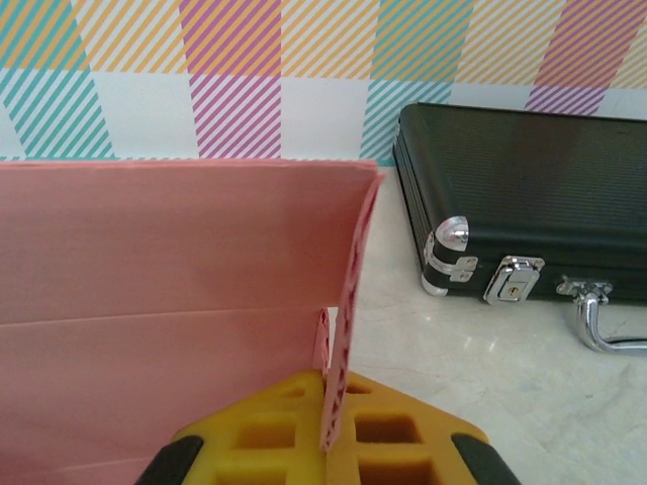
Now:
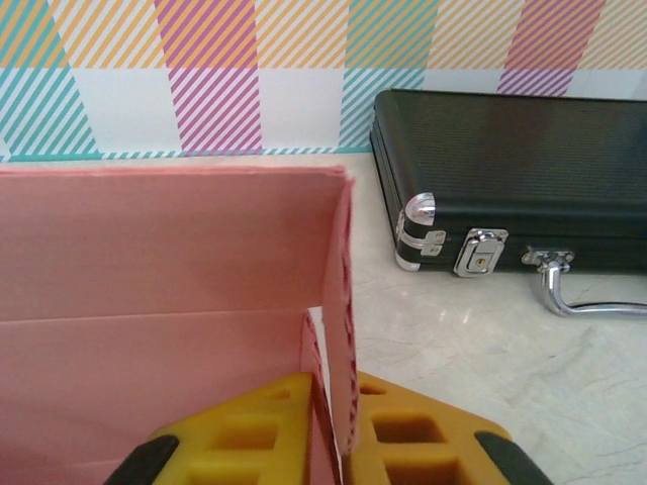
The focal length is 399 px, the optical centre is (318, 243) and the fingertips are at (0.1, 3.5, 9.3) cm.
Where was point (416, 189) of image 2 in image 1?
[446, 210]
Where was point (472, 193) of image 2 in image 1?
[506, 218]
